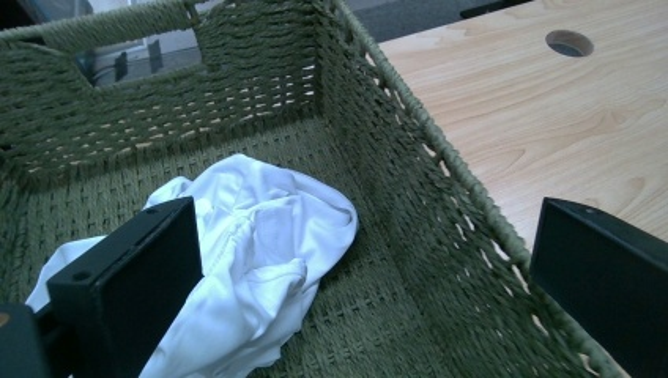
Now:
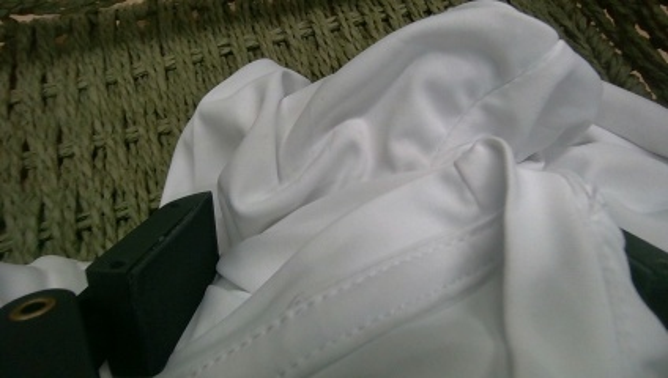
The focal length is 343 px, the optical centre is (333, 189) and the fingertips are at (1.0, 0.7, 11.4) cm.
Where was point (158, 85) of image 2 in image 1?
[134, 189]
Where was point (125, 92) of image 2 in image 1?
[119, 193]
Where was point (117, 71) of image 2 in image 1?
[116, 184]
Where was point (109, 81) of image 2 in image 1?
[112, 188]
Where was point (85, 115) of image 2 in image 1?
[100, 206]
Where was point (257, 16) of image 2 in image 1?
[183, 152]
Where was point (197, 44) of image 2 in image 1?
[154, 168]
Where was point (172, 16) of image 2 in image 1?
[143, 155]
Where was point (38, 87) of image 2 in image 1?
[79, 194]
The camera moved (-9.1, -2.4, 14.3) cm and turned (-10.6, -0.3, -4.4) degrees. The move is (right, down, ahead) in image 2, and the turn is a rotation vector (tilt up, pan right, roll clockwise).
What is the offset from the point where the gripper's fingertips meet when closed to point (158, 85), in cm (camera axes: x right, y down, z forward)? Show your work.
In image 1: (134, 189)
Lens distortion: small
Without the rotation = (134, 189) rotated by (10.6, 0.3, 4.4) degrees = (135, 109)
Shift in y = 109 - 85 = 24 px
Pixels from centre = 109 - 189 = -80 px
Depth = (focal length · move down - pixels from centre · move ahead) / shift = (343 · (-2.4) - (-80) · 14.3) / 24 = (-823.2 - (-1144)) / 24 = 320.8 / 24 = 13.4 cm
Right of the camera = (x - centre x) · depth / focal length = (158 - 333) · 13.4 / 343 = -6.8 cm
Down from the camera = (y - centre y) · depth / focal length = (85 - 189) · 13.4 / 343 = -4.1 cm
From the fingertips = (right, down, depth) - fingertips = (-6.8, -4.1, 13.4) - (1.0, 0.7, 11.4) = (-7.8, -4.8, 2.0) cm
Would closing now pinch that exact spot? no
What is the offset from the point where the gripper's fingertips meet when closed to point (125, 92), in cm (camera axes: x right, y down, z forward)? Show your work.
In image 1: (119, 193)
Lens distortion: small, but the parallax is too slight for a reliable depth
Depth by eye ≈ 12.5 cm
Right of the camera = (x - centre x) · depth / focal length = (125 - 333) · 12.5 / 343 = -7.6 cm
Down from the camera = (y - centre y) · depth / focal length = (92 - 189) · 12.5 / 343 = -3.5 cm
From the fingertips = (right, down, depth) - fingertips = (-7.6, -3.5, 12.5) - (1.0, 0.7, 11.4) = (-8.6, -4.2, 1.1) cm
Would closing now pinch that exact spot? no
